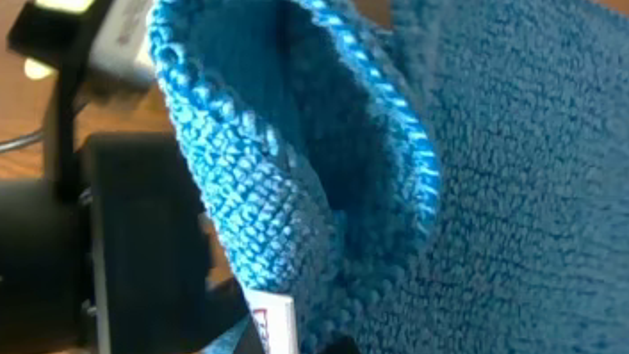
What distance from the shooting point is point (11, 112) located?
1.658 ft

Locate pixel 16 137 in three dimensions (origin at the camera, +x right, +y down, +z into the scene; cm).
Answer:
(-24.9, -3.3, 46.9)

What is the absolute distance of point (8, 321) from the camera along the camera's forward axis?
0.153 m

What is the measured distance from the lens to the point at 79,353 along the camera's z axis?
0.173 meters

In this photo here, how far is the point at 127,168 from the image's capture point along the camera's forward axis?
0.155 meters

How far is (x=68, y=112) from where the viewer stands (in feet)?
0.607

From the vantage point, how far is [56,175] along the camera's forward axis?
17.7cm

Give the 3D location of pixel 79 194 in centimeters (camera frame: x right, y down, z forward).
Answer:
(-7.2, 0.5, 17.3)

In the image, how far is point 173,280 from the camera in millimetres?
162

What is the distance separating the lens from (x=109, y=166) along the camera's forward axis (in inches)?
5.99

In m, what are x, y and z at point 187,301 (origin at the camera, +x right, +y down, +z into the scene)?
(-0.036, 0.035, 0.165)

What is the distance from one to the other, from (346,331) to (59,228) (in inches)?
4.33

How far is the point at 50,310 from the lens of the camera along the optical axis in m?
0.158
